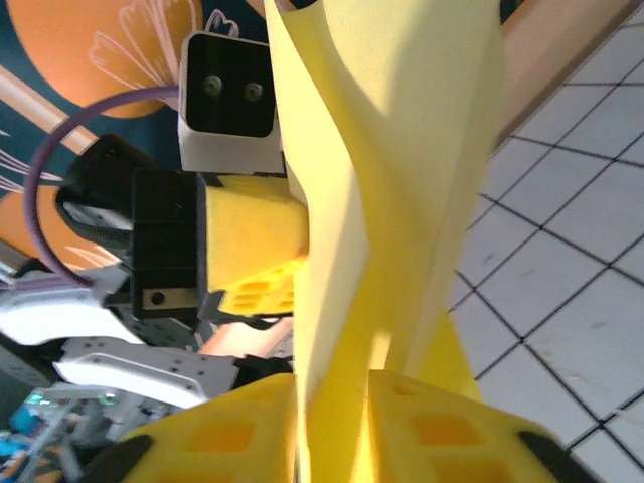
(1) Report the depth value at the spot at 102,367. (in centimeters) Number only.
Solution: 40.0
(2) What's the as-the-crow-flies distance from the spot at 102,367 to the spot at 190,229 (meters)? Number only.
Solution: 0.308
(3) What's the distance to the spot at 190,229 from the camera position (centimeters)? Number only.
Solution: 17.5
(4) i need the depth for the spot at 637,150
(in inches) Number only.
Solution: 15.8
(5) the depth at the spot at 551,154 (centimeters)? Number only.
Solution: 50.5
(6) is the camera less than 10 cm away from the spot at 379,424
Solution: Yes.
